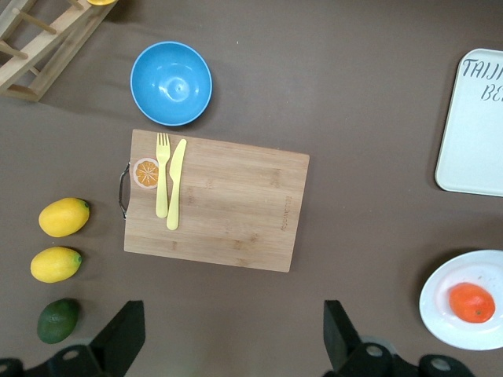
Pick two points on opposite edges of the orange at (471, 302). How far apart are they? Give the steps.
Real span ≈ 7.4 cm
Opposite edges: (471, 283), (471, 322)
Span in the image = 322 - 283 = 39 px
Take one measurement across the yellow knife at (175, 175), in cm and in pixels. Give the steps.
Real span ≈ 16.8 cm
Opposite edges: (170, 229), (179, 142)
Span in the image = sqrt((179 - 170)^2 + (229 - 142)^2) = 87 px
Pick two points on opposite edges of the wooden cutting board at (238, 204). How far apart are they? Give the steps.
Real span ≈ 32.5 cm
Opposite edges: (130, 189), (299, 213)
Span in the image = sqrt((299 - 130)^2 + (213 - 189)^2) = 171 px
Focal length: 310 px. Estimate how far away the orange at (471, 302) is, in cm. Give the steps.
Depth = focal length * real span / span in the image = 310 * 7.4 / 39 = 58.8 cm
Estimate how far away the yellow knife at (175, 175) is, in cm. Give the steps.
Depth = focal length * real span / span in the image = 310 * 16.8 / 87 = 59.9 cm
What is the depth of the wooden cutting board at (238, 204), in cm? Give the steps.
Depth = focal length * real span / span in the image = 310 * 32.5 / 171 = 58.9 cm
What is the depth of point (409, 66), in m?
0.56
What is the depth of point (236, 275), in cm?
62.4
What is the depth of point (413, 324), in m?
0.66
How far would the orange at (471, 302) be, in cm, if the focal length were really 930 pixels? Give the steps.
Depth = focal length * real span / span in the image = 930 * 7.4 / 39 = 176.5 cm
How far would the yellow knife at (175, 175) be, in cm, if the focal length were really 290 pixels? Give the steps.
Depth = focal length * real span / span in the image = 290 * 16.8 / 87 = 56.0 cm
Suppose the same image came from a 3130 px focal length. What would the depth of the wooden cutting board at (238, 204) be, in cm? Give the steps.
Depth = focal length * real span / span in the image = 3130 * 32.5 / 171 = 594.9 cm
